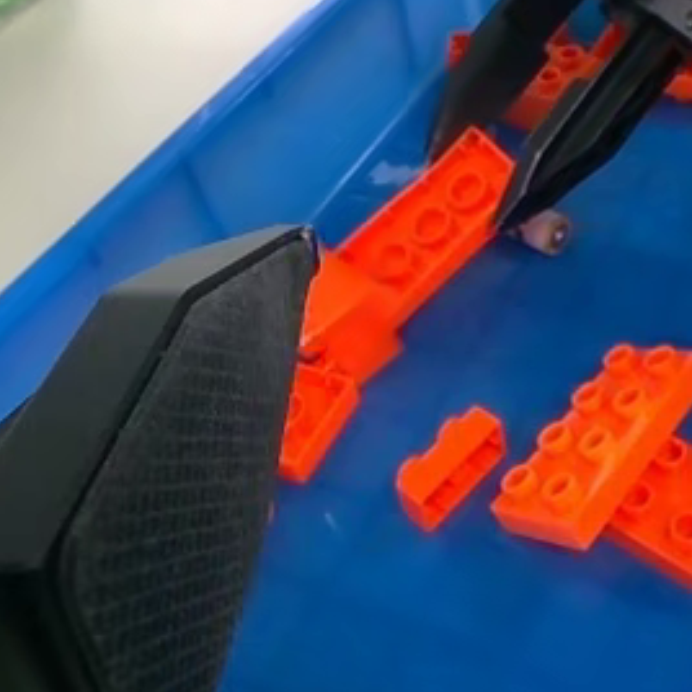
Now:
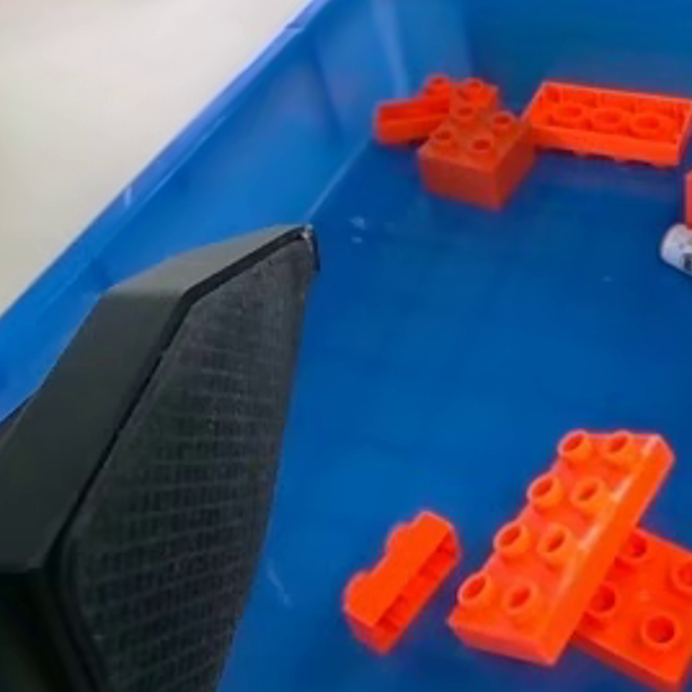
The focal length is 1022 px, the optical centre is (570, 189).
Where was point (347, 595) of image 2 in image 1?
[399, 474]
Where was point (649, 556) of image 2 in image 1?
[683, 461]
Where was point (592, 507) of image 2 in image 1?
[632, 413]
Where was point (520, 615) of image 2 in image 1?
[557, 504]
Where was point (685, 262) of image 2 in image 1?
out of view
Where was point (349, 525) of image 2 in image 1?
[405, 416]
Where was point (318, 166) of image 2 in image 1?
[394, 89]
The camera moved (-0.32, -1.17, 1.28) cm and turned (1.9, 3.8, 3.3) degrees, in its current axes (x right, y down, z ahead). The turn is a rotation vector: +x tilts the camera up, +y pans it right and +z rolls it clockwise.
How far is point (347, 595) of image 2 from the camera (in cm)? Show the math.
In image 1: (399, 474)
Lens distortion: small
Without the rotation = (399, 474) rotated by (-1.9, -3.8, -3.3) degrees = (345, 526)
Shift in y = 526 - 595 = -69 px
Pixels from centre = 526 - 189 = 337 px
Depth = (focal length * move down - pixels from centre * move ahead) / shift = (1022 * (-1.17) - 337 * 1.28) / (-69) = (-1195.74 - 431.36) / (-69) = -1627.1 / (-69) = 23.6 cm
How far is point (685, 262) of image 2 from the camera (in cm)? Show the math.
In image 1: out of view, so can't triangulate
Depth ≈ 31.2 cm
